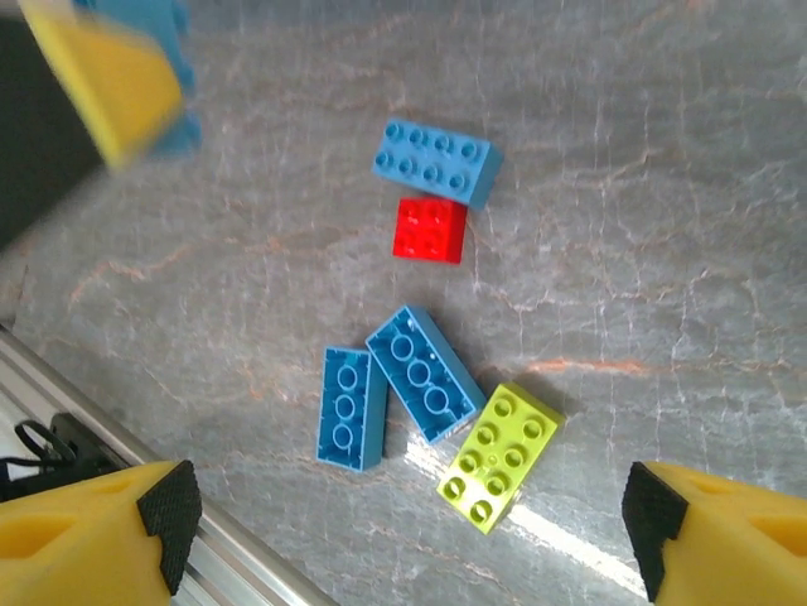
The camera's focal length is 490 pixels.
### Which is farther from the fingertips of the gripper in this image, the light blue lego seen at (354, 384) or the blue brick seen at (430, 379)?
The light blue lego.

### Up or down: where is the light blue lego seen at (354, 384) in the image relative to the red lego seen at (430, 232)?
Down.

### As seen in the picture, which way should the gripper move horizontally to close the gap between itself and the yellow-green brick seen at (511, 434)?
Right.

### Assuming the red lego seen at (430, 232) does not move, does the gripper need to slide leftward to line up with it?
No.

